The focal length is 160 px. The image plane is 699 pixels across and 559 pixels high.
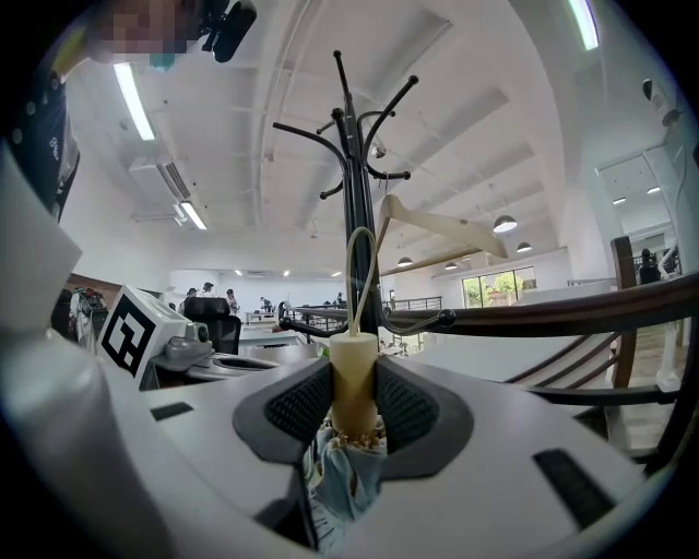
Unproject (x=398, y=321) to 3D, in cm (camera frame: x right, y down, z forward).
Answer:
(18.8, 17.4, 65.6)

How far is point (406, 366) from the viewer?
0.089 meters

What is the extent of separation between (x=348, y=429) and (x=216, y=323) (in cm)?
148.0

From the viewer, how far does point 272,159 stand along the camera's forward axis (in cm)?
231.0

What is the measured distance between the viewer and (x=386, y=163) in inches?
111.62

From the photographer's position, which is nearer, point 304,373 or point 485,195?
point 304,373

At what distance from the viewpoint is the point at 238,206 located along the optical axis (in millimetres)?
3311

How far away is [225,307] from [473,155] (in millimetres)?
4384

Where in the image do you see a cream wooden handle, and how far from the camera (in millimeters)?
(353, 381), 98 millimeters

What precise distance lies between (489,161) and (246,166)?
4.621 metres

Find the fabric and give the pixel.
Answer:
(347, 475)

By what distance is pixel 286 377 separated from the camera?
7.5 cm

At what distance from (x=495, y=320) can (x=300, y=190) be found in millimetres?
3925

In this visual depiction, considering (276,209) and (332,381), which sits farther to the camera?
(276,209)

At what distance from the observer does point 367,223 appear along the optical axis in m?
0.281

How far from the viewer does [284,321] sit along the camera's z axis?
9.37 inches

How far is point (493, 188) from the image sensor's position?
291.8cm

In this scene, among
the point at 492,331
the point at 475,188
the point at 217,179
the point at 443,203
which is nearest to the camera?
the point at 492,331

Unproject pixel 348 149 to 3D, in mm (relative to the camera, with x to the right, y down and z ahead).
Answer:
(-7, -279, 301)
